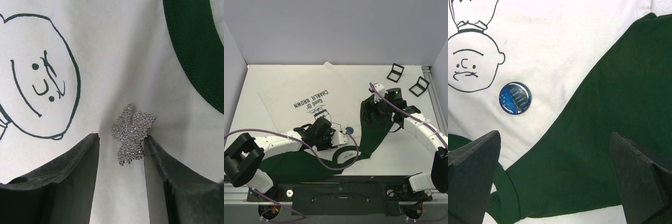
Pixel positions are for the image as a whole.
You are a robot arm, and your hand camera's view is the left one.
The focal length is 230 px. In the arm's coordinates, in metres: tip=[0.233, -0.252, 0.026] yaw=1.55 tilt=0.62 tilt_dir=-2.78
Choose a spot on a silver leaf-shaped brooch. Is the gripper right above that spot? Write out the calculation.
Silver leaf-shaped brooch: pixel (133, 134)
Going straight down, the gripper lands at: (126, 130)
Gap right in the image ≈ 0.005 m
Gap up in the image ≈ -0.002 m
Image right, in the arm's axes = (cos(yaw), sin(yaw)) = (cos(1.55), sin(1.55)) = (0.021, 1.000)
Image up, in the arm's axes = (-sin(yaw), cos(yaw)) = (-1.000, 0.021)
Move = gap right * image right + gap up * image up = 0.005 * (0.021, 1.000) + (-0.002) * (-1.000, 0.021) = (0.002, 0.005) m
Goal = tip + move = (0.233, -0.252) + (0.002, 0.005) = (0.235, -0.247) m
Length of the move = sqrt(0.002^2 + 0.005^2) = 0.005 m
Lined up (within 0.02 m)? 0.005 < 0.02, so yes
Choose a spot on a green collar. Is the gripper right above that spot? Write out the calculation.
Green collar: pixel (220, 89)
Going straight down, the gripper lands at: (126, 130)
Gap right in the image ≈ 0.060 m
Gap up in the image ≈ 0.033 m
Image right, in the arm's axes = (cos(yaw), sin(yaw)) = (cos(1.55), sin(1.55)) = (0.021, 1.000)
Image up, in the arm's axes = (-sin(yaw), cos(yaw)) = (-1.000, 0.021)
Move = gap right * image right + gap up * image up = 0.060 * (0.021, 1.000) + 0.033 * (-1.000, 0.021) = (-0.032, 0.061) m
Goal = tip + move = (0.233, -0.252) + (-0.032, 0.061) = (0.201, -0.191) m
Length of the move = sqrt((-0.032)^2 + 0.061^2) = 0.069 m
Lined up (within 0.02 m)? 0.069 >= 0.02, so no
